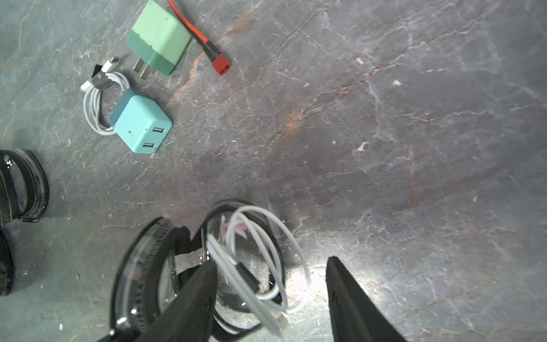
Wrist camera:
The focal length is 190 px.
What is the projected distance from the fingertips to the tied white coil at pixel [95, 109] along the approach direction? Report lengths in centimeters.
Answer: 16.6cm
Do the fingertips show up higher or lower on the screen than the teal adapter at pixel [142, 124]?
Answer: lower
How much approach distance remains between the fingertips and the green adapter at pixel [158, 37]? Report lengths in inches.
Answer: 5.3in
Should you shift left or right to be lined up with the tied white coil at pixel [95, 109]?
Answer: left
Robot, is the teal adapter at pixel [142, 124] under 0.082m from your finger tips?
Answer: no
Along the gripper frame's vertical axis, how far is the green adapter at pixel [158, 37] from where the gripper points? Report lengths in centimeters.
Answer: 10.7cm up
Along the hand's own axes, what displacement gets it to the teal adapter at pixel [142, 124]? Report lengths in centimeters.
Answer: 11.7cm left / 4.1cm up / 10.8cm forward
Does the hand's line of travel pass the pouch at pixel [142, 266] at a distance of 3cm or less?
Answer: no
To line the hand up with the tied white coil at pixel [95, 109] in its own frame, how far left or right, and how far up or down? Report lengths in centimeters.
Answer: 20.8cm left / 4.2cm up
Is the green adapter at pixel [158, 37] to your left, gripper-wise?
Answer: yes
